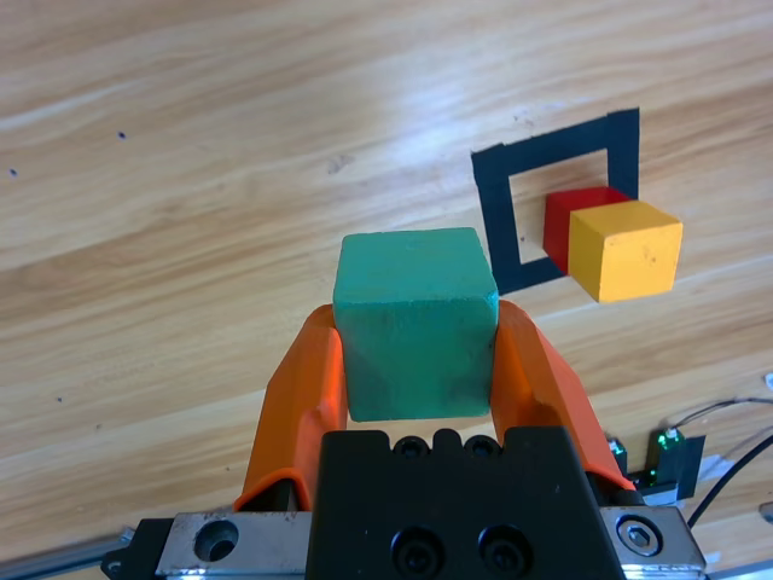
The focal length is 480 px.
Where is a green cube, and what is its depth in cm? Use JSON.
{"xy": [416, 318], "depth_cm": 12.5}
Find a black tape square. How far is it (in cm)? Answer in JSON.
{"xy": [498, 204], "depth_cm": 30.2}
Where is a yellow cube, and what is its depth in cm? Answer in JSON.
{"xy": [625, 248], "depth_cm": 23.4}
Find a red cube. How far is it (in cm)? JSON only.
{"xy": [557, 227], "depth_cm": 28.9}
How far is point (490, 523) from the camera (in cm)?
6.8
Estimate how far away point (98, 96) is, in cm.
25.3
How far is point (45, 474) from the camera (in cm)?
38.0
